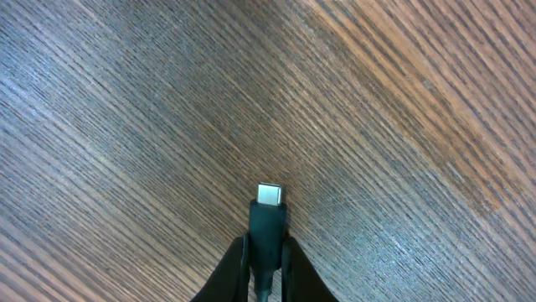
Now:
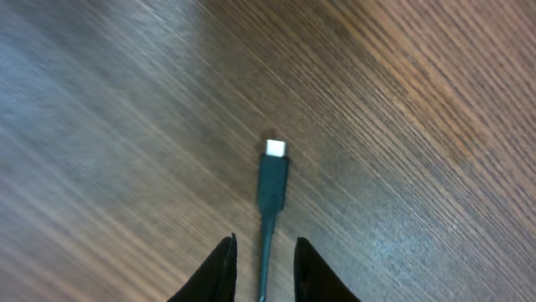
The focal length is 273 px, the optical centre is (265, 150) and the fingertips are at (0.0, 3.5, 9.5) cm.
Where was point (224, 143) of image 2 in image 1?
[191, 183]
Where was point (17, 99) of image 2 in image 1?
out of view
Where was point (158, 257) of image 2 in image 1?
out of view
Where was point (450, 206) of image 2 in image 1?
[471, 266]
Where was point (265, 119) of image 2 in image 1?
[239, 155]
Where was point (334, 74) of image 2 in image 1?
[328, 101]
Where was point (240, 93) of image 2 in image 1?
[208, 120]
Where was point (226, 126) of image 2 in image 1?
[191, 161]
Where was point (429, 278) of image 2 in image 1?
out of view
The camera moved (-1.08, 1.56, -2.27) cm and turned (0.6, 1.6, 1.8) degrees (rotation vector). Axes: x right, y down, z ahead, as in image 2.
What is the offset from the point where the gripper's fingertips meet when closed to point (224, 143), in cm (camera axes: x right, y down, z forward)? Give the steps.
Match in image 1: (191, 183)
Lens distortion: small
Corrected for the turn = (191, 183) rotated by (-0.6, -1.6, -1.8) degrees = (184, 189)
Parallax in y = 189 − 143 = 46 px
Pixels from centre = 189 − 150 = 39 px
Depth = (focal length × move down − pixels from centre × move ahead) ÷ parallax = (273 × 1.56 − 39 × (-2.27)) ÷ 46 = (425.88 − (-88.53)) ÷ 46 = 514.41 ÷ 46 = 11.2 cm
Right of the camera = (x − centre x) × depth ÷ focal length = (224 − 265) × 11.2 ÷ 273 = -1.7 cm
Down from the camera = (y − centre y) × depth ÷ focal length = (143 − 150) × 11.2 ÷ 273 = -0.3 cm
From the fingertips = (right, down, depth) − fingertips = (-1.7, -0.3, 11.2) − (0.0, 3.5, 9.5) = (-1.7, -3.8, 1.7) cm
Between the fingers? no
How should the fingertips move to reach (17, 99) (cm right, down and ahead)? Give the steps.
Match in image 1: out of view, so can't triangulate
Estimated depth ≈ 10.9 cm
Right of the camera ≈ -10.1 cm
Down from the camera ≈ -2.1 cm
From the fingertips = (right, down, depth) − fingertips = (-10.1, -2.1, 10.9) − (0.0, 3.5, 9.5) = (-10.1, -5.6, 1.4) cm
Between the fingers? no
